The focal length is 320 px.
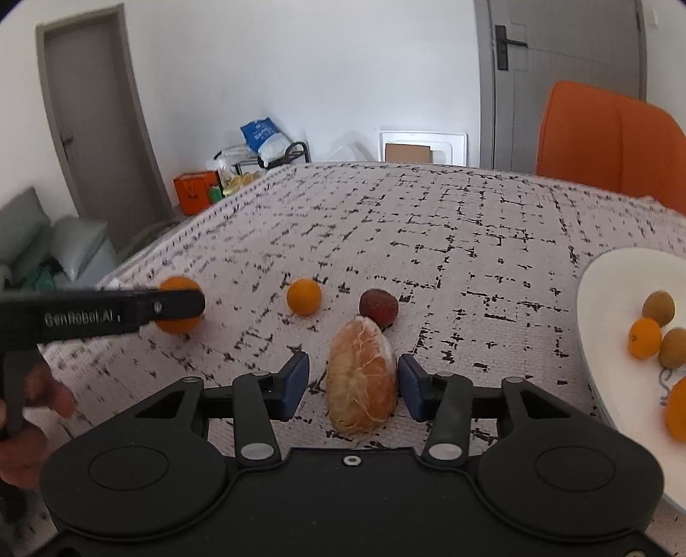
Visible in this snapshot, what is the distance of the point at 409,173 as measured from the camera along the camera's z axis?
1.371 feet

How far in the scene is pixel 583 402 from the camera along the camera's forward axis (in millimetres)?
131

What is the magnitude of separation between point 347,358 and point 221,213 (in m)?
0.331

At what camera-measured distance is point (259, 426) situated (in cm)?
6.6

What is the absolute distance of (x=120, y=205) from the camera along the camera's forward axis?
2.045 m

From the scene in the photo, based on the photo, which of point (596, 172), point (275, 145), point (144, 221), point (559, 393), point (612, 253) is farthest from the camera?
point (144, 221)

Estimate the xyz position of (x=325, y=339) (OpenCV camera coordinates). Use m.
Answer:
(-0.017, 0.035, 0.198)

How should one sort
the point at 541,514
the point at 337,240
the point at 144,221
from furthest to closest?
1. the point at 144,221
2. the point at 337,240
3. the point at 541,514

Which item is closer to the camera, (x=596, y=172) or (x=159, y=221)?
(x=596, y=172)

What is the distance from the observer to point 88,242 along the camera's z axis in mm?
1104

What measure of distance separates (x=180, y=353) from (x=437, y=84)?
1.637m

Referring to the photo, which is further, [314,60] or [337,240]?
[314,60]

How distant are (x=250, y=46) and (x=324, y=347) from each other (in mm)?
2095

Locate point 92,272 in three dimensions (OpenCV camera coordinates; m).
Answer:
(-1.215, -0.050, 1.130)

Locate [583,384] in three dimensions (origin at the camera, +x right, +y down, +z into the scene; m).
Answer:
(0.130, 0.057, 0.140)

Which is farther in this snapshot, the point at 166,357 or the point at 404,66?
the point at 404,66

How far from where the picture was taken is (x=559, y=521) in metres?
0.032

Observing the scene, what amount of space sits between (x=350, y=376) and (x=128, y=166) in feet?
9.192

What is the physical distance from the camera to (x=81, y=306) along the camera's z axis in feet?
0.334

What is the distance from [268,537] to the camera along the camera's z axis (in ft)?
0.115

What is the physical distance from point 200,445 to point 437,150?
5.628 feet

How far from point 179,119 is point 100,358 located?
2.551 metres

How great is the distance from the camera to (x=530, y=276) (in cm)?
21.7
